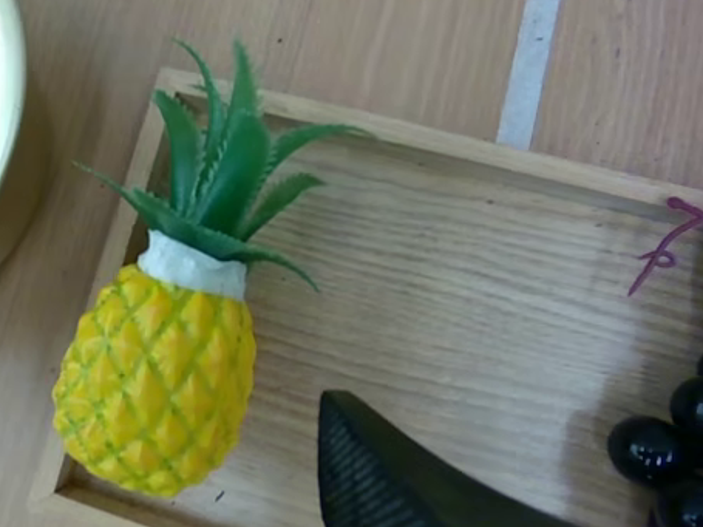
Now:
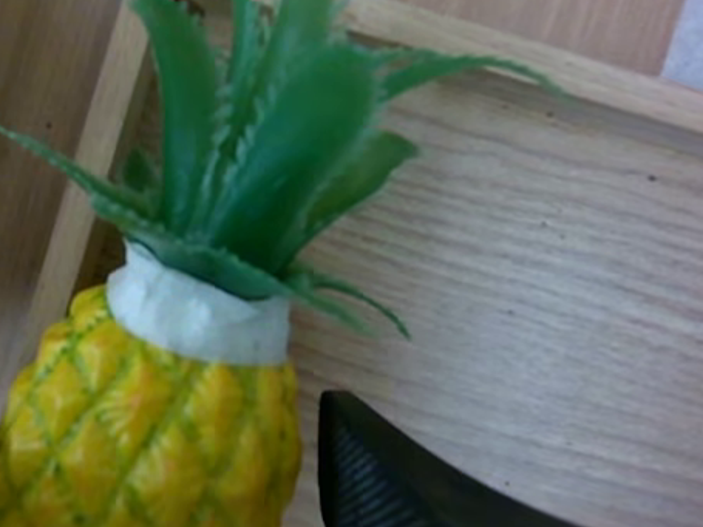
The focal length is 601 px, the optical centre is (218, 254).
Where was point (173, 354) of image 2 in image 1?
[175, 286]
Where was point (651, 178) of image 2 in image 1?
[489, 202]
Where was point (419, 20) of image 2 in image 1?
[327, 110]
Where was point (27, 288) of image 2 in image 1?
[85, 292]
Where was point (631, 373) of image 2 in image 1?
[491, 330]
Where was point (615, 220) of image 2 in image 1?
[469, 229]
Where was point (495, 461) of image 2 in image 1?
[404, 396]
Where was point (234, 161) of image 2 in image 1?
[207, 181]
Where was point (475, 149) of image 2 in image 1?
[374, 188]
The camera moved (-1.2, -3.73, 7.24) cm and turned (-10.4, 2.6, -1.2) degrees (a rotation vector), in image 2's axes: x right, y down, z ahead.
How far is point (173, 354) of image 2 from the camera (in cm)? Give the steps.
Match in image 1: (175, 286)
Lens distortion: small
With the camera's turn undone = (175, 286) rotated by (10.4, -2.6, 1.2) degrees = (147, 175)
Parallax in y = 175 - 354 = -179 px
Pixels from centre = 175 - 254 = -79 px
Depth = (focal length * move down - pixels from centre * move ahead) / parallax = (601 * (-3.73) - (-79) * 7.24) / (-179) = (-2241.73 - (-571.96)) / (-179) = -1669.77 / (-179) = 9.3 cm
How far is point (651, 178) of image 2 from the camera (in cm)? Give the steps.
Match in image 1: (489, 202)
Lens distortion: small
With the camera's turn undone = (489, 202) rotated by (10.4, -2.6, 1.2) degrees = (467, 97)
Parallax in x = 467 - 651 = -184 px
Pixels from centre = 467 - 218 = 249 px
Depth = (focal length * move right - pixels from centre * move ahead) / parallax = (601 * (-1.2) - 249 * 7.24) / (-184) = (-721.2 - 1802.76) / (-184) = -2523.96 / (-184) = 13.7 cm
